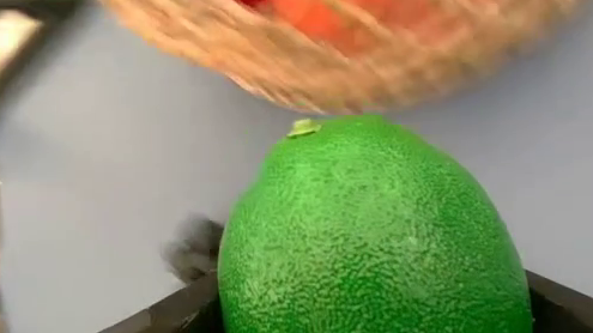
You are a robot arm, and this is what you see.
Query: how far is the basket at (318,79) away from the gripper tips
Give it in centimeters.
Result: 11.9 centimeters in a straight line.
